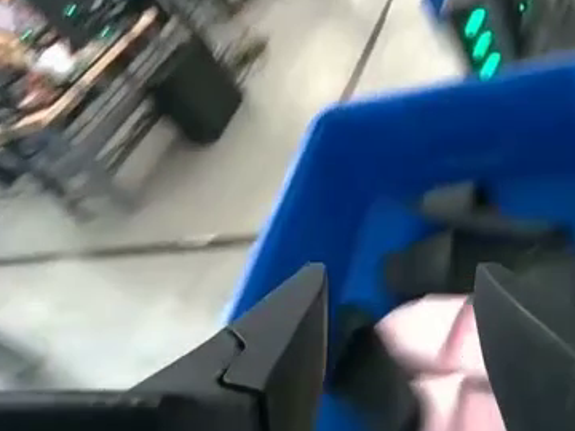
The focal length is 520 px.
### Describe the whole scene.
Dark gripper fingers reach in from the bottom of the picture, over a blue container with black and pale pink items inside. Behind it is a light floor with dark lines, and a cluttered table stands at the upper left. Green lights glow on a dark device at the upper right.

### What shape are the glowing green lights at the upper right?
They are oval.

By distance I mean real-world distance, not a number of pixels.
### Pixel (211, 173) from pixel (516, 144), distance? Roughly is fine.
10ft

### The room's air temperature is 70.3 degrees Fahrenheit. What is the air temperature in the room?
The air temperature is 70.3 degrees Fahrenheit.

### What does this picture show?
It shows a close view from a gripper over a blue bin holding dark items and something pale pink, with a blurry room behind.

